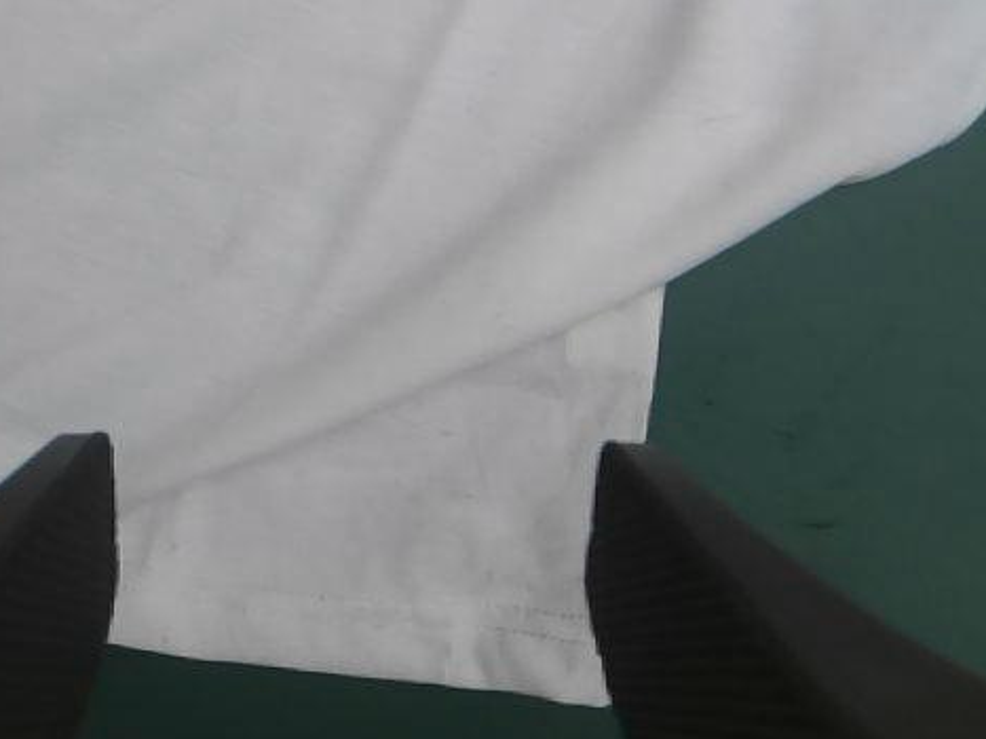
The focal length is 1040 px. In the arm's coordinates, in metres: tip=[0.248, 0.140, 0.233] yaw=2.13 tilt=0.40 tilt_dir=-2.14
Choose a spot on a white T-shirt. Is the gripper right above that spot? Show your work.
White T-shirt: at (281, 134)
Spot straight below the gripper: (445, 367)
Offset right in the image ≈ -0.044 m
Offset up in the image ≈ 0.059 m
Image right, in the arm's axes = (cos(yaw), sin(yaw)) = (cos(2.13), sin(2.13)) = (-0.531, 0.848)
Image up, in the arm's axes = (-sin(yaw), cos(yaw)) = (-0.848, -0.531)
Move = offset right × image right + offset up × image up = -0.044 × (-0.531, 0.848) + 0.059 × (-0.848, -0.531) = (-0.027, -0.069) m
Target = tip + move = (0.248, 0.140) + (-0.027, -0.069) = (0.221, 0.071) m
Distance to move = √((-0.027)² + (-0.069)²) = 0.074 m
Lined up (within 0.02 m)? 0.074 ≥ 0.02, so no
